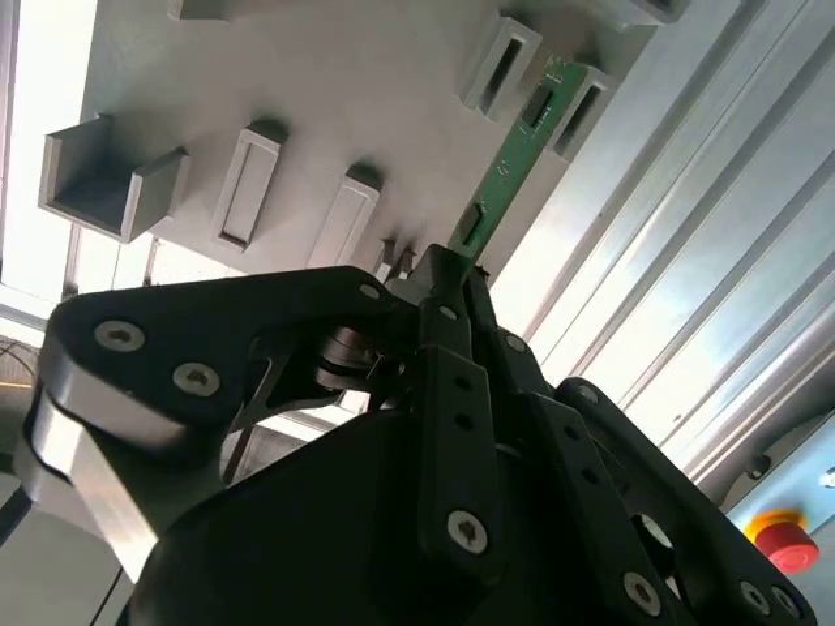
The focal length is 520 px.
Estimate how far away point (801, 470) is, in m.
0.285
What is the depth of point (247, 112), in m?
0.226
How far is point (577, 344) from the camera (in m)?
0.292
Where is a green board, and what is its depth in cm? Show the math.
Position in the image: (564, 77)
Opposite edges: (464, 254), (570, 62)
Apparent span = sqrt((570 - 464)^2 + (254 - 62)^2) = 219 px
Physical span ≈ 6.2 cm
Depth = focal length * physical span / apparent span = 520 * 6.2 / 219 = 14.7 cm
